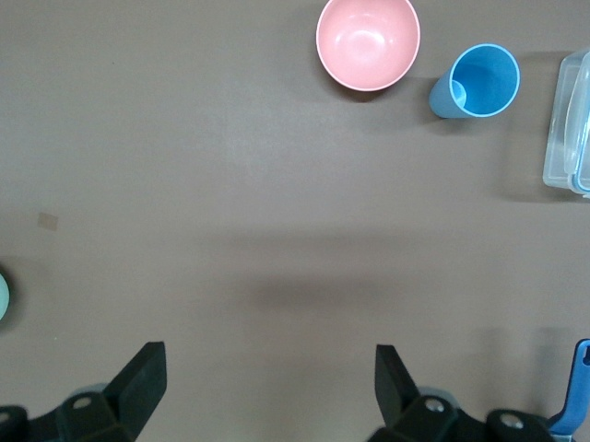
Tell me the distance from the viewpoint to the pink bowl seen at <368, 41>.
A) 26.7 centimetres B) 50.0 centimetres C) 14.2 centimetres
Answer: B) 50.0 centimetres
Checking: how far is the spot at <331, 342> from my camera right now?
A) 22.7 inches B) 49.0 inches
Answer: A) 22.7 inches
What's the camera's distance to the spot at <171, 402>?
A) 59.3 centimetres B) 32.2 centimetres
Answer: A) 59.3 centimetres
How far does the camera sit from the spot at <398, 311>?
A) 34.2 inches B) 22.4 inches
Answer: B) 22.4 inches
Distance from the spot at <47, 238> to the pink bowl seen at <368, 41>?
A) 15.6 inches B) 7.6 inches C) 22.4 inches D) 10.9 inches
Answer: C) 22.4 inches
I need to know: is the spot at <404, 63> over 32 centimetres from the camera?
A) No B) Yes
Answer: B) Yes
